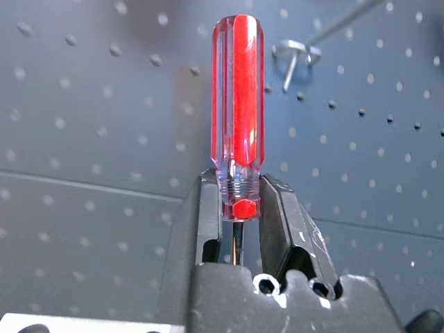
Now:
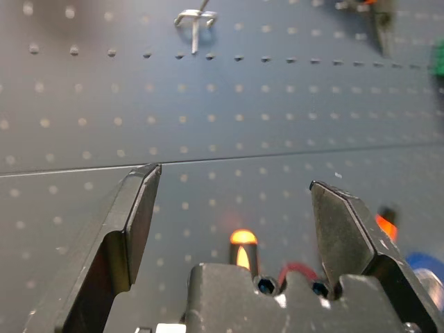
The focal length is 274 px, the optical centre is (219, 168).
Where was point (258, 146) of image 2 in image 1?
[329, 209]
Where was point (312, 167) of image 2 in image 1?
[384, 248]
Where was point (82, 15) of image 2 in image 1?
[174, 22]
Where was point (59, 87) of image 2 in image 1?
[128, 96]
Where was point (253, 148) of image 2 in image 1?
[323, 210]
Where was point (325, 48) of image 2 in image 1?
[432, 114]
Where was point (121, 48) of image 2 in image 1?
[207, 67]
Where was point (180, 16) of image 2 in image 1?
[282, 46]
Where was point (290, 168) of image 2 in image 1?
[359, 244]
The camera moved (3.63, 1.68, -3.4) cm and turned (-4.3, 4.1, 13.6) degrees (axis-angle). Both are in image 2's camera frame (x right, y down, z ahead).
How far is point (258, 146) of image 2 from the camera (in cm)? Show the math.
Match in image 1: (329, 209)
Lens distortion: small
Without the rotation = (329, 209) rotated by (4.3, -4.1, -13.6) degrees = (310, 164)
Shift in x = 310 - 258 = 52 px
Pixels from centre = 310 - 219 = 91 px
Depth = (focal length * move right - pixels from centre * move ahead) / shift = (274 * 3.63 - 91 * (-3.4)) / 52 = (994.62 - (-309.4)) / 52 = 1304.02 / 52 = 25.1 cm
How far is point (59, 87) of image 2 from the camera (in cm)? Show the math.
Match in image 1: (128, 96)
Lens distortion: small
Without the rotation = (128, 96) rotated by (4.3, -4.1, -13.6) degrees = (86, 98)
Shift in x = 86 - 59 = 27 px
Pixels from centre = 86 - 219 = -133 px
Depth = (focal length * move right - pixels from centre * move ahead) / shift = (274 * 3.63 - (-133) * (-3.4)) / 27 = (994.62 - 452.2) / 27 = 542.42 / 27 = 20.1 cm
